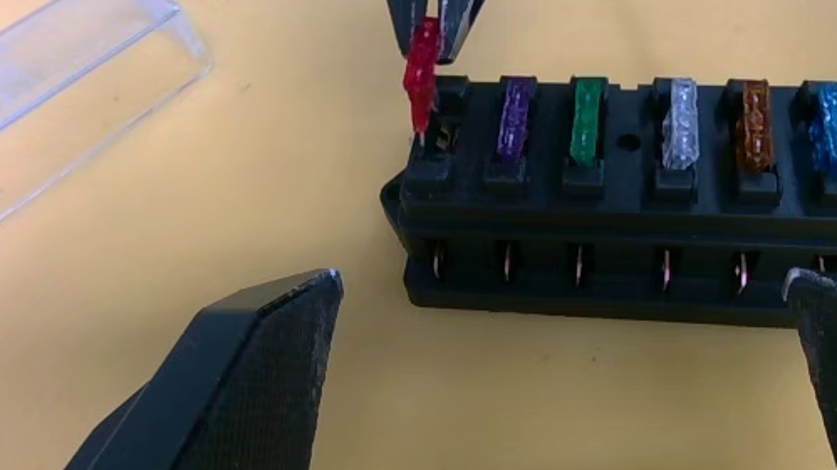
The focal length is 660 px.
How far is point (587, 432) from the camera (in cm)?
12.8
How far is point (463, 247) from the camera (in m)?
0.136
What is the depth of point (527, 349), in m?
0.140
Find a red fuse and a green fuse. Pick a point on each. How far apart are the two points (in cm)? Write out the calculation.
Red fuse: pixel (425, 47), depth ≈ 11.7 cm
Green fuse: pixel (589, 88), depth ≈ 13.5 cm
Gap across the image ≈ 3.2 cm
Depth gap = 13.5 − 11.7 = 1.8 cm
Distance = √(gap across the image² + depth gap²) = √(3.2² + 1.8²) = 3.7 cm
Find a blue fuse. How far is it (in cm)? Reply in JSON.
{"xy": [834, 140], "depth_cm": 12.2}
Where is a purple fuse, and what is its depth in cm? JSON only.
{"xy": [519, 88], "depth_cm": 13.6}
